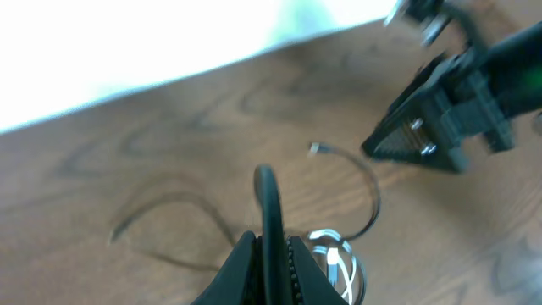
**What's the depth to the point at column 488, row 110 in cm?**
about 18.1 cm

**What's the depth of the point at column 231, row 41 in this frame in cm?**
about 48.8 cm

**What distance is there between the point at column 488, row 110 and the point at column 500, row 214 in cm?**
about 43.0 cm

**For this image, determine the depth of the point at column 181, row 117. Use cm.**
about 47.2 cm

